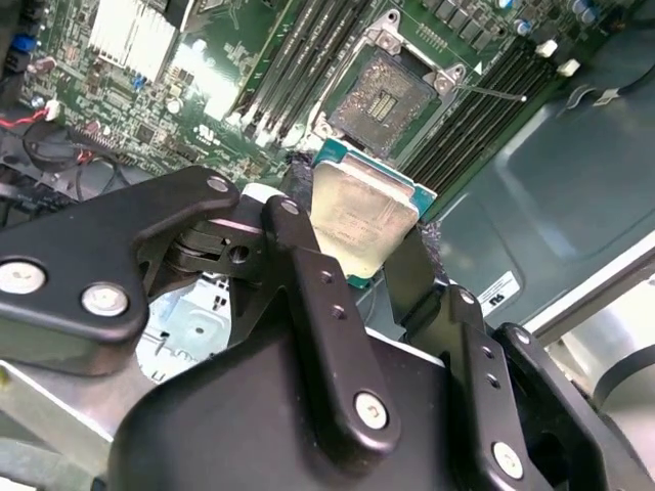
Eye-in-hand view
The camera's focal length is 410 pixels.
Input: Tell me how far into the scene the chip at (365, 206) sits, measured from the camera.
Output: 14.5 cm
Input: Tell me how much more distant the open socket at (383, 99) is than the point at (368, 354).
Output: 20.2 cm
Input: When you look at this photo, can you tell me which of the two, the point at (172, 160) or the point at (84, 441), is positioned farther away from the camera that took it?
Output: the point at (172, 160)
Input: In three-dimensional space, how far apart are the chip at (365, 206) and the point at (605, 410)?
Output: 31.1 cm
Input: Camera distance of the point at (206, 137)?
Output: 29.8 cm
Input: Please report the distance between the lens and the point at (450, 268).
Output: 28.0 cm
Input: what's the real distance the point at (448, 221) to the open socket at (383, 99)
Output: 10.4 cm
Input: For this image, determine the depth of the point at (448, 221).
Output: 31.2 cm
